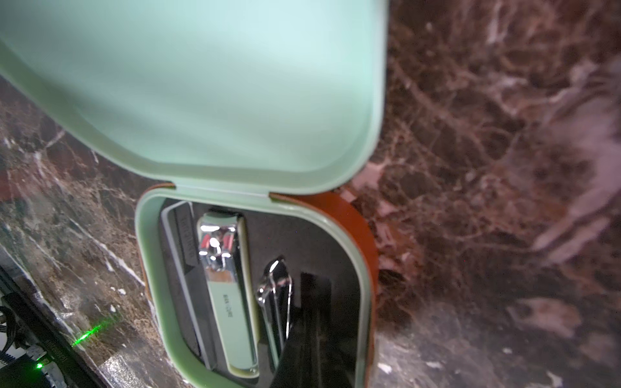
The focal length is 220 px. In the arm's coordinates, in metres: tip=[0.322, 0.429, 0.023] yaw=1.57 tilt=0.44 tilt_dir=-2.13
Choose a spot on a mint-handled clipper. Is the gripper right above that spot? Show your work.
Mint-handled clipper: at (221, 231)
Where the gripper would land: (313, 313)
Offset right in the image ≈ -0.030 m
Offset up in the image ≈ 0.041 m
Image right, in the arm's axes = (cos(yaw), sin(yaw)) = (cos(1.57), sin(1.57)) = (0.001, 1.000)
Image up, in the arm's axes = (-sin(yaw), cos(yaw)) = (-1.000, 0.001)
Move = offset right × image right + offset up × image up = -0.030 × (0.001, 1.000) + 0.041 × (-1.000, 0.001) = (-0.041, -0.030) m
New position = tip + move = (0.322, 0.429) + (-0.041, -0.030) = (0.281, 0.399) m
Length of the move = √((-0.041)² + (-0.030)²) = 0.051 m
Lined up (within 0.02 m)? 0.051 ≥ 0.02, so no
